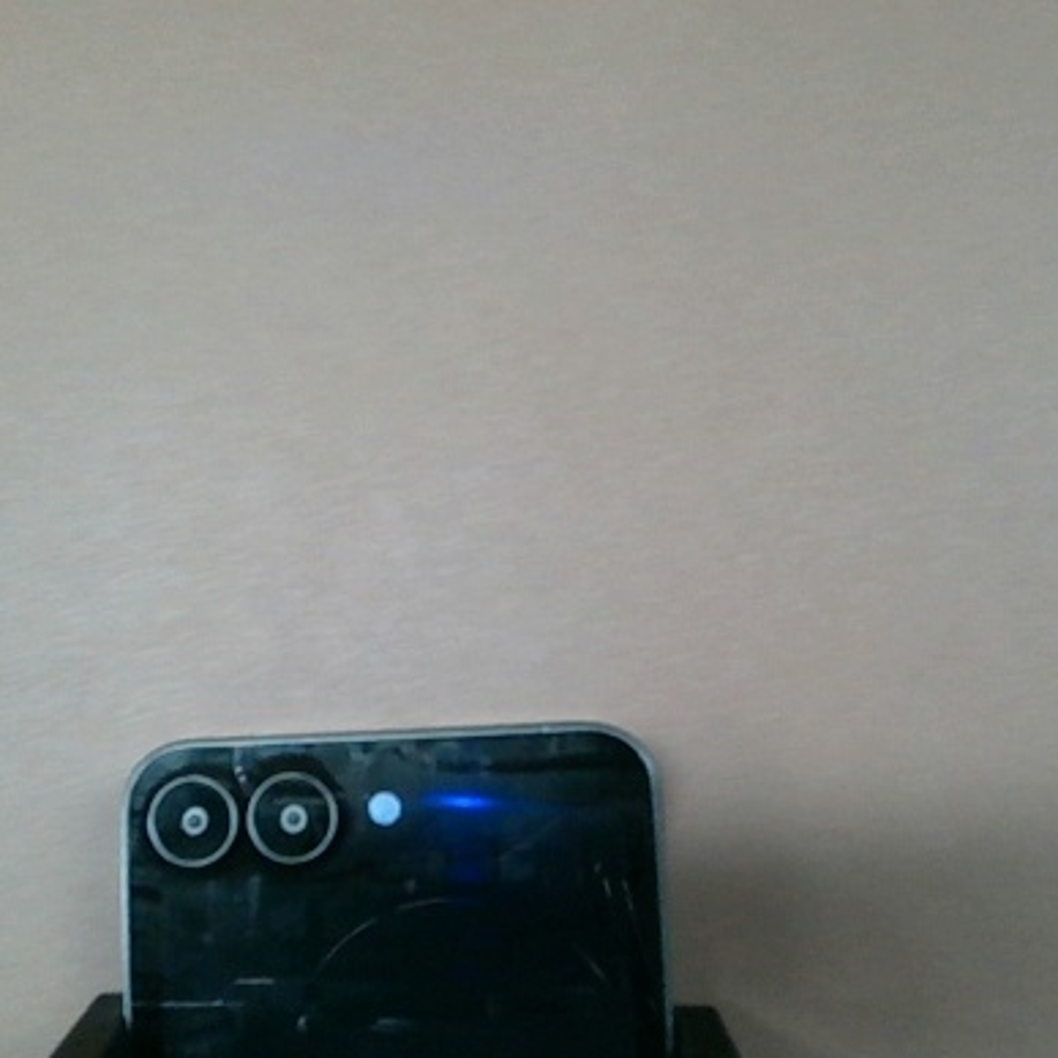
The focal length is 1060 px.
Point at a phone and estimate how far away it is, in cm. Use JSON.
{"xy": [399, 974], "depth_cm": 14.3}
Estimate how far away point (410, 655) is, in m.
0.156
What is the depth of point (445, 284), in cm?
16.2
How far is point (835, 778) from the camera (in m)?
0.152
